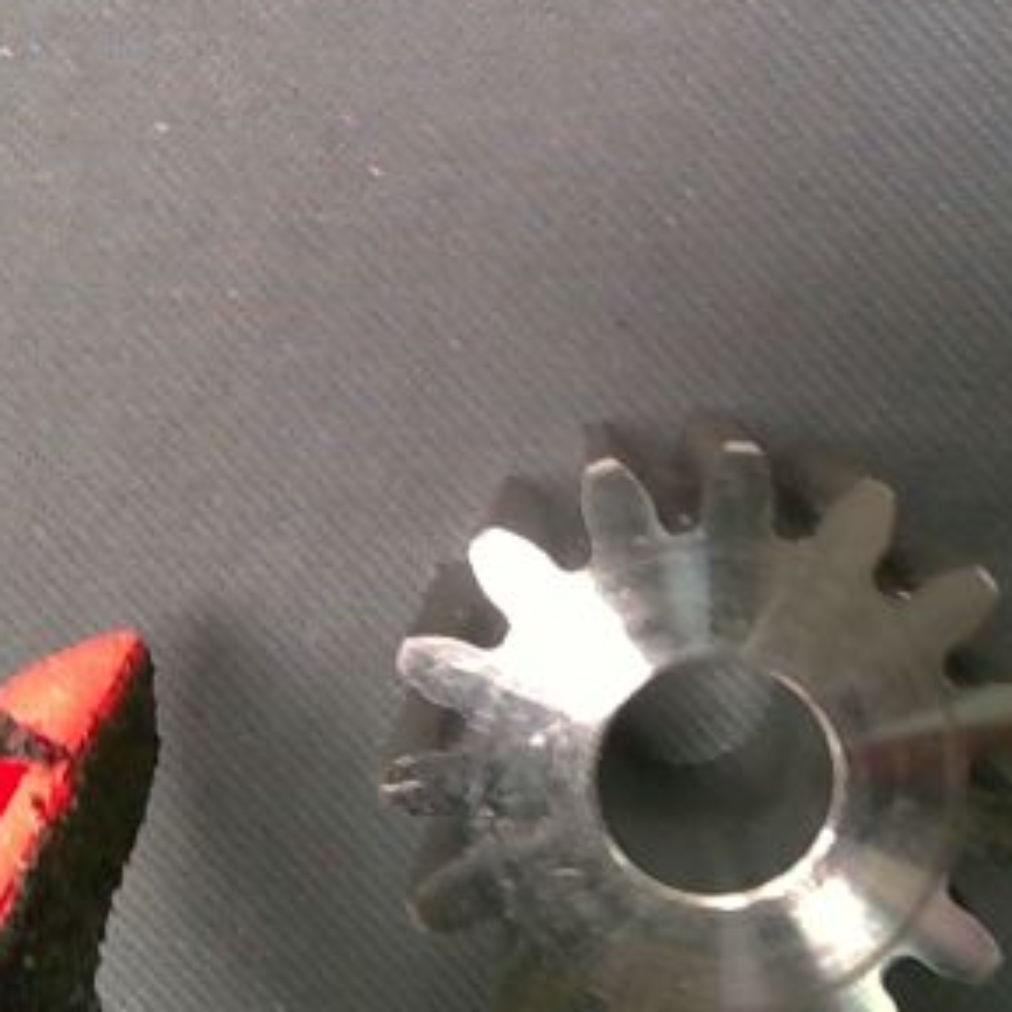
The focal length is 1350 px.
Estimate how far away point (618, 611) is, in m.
0.086
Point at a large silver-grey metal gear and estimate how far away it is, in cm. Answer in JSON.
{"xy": [695, 779], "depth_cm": 10.0}
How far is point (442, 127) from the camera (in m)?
0.108
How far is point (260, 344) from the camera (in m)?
0.109
